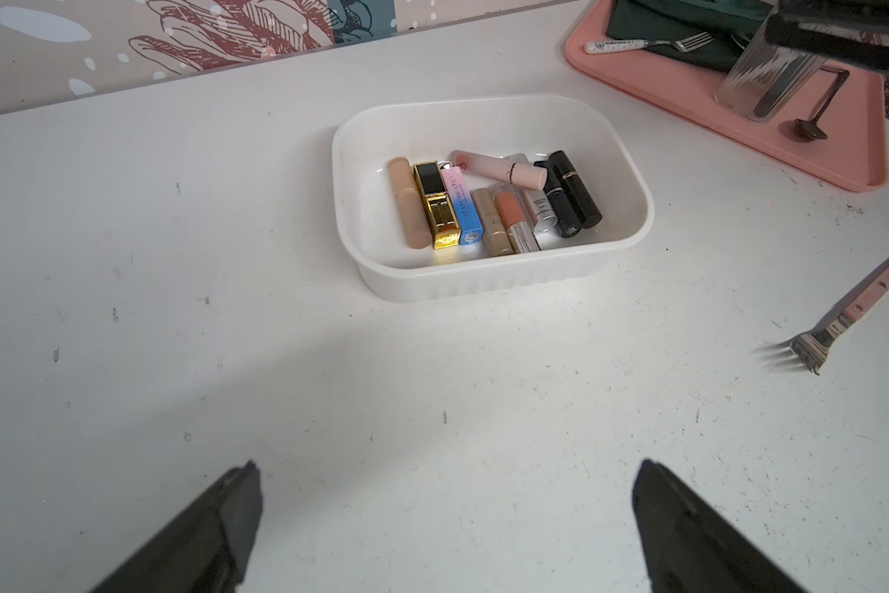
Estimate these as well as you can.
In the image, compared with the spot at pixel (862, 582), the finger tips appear higher.
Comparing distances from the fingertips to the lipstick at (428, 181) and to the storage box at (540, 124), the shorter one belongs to the lipstick.
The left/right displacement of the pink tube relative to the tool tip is 4.8 centimeters right.
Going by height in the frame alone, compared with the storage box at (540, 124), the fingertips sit lower.
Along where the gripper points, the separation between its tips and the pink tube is 29.9 centimeters.
